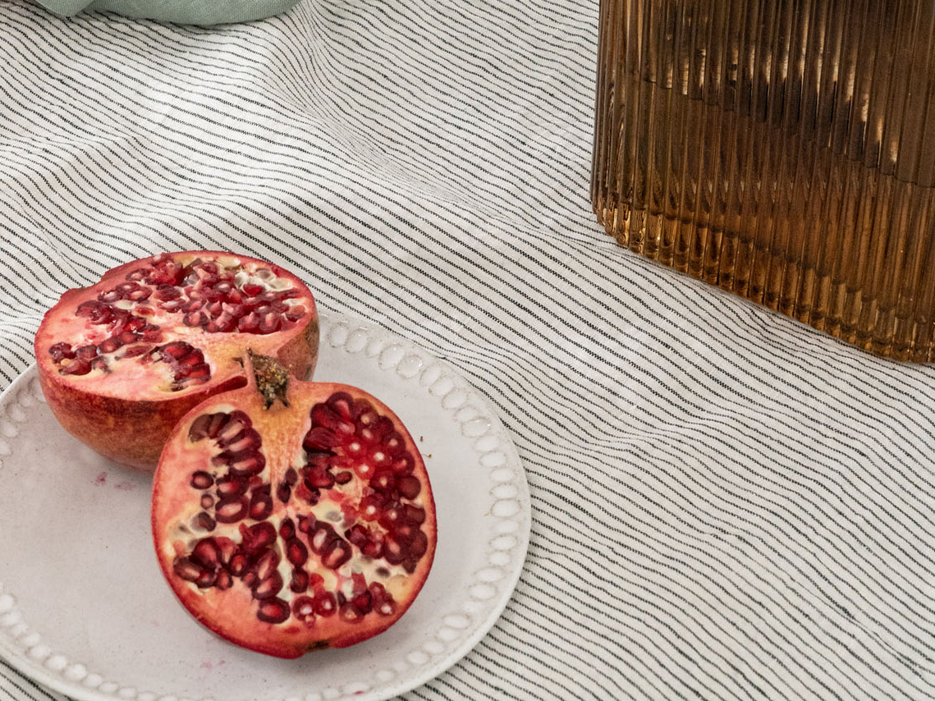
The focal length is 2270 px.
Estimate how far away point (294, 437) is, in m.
0.676
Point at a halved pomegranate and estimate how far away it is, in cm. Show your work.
Position in the image: (293, 515)
Opposite edges: (185, 421), (403, 611)
Size in pixels = sqrt((403 - 185)^2 + (611 - 421)^2) = 289 px
True size ≈ 8.5 cm
Depth = focal length * true size / size in pixels = 2270 * 8.5 / 289 = 66.8 cm
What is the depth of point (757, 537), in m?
0.731
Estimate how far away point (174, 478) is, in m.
0.669
